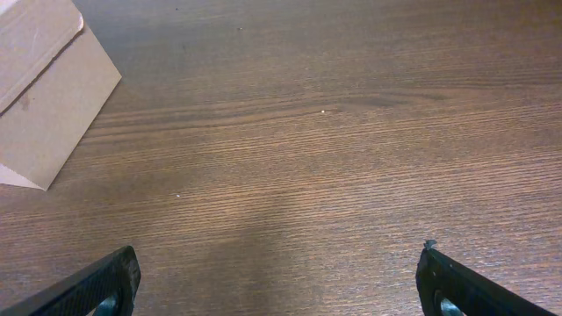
Prompt: What is the box at x=59, y=74's position relative to the fingertips, in the tool frame?
Response: Go 176 millimeters to the left, 38 millimeters up and 159 millimeters forward.

